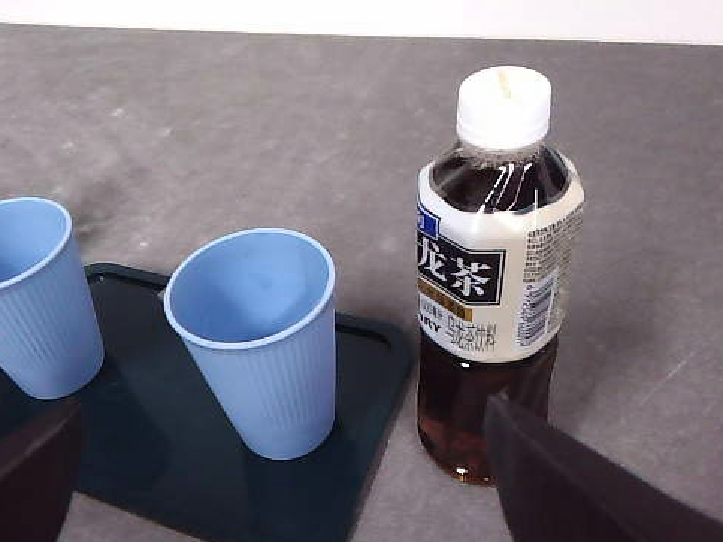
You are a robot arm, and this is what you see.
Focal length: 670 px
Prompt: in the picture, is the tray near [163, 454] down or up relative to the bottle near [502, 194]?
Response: down

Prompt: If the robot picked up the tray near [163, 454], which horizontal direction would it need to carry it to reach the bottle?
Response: right

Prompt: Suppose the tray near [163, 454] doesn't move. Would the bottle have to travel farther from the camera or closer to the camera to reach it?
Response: farther

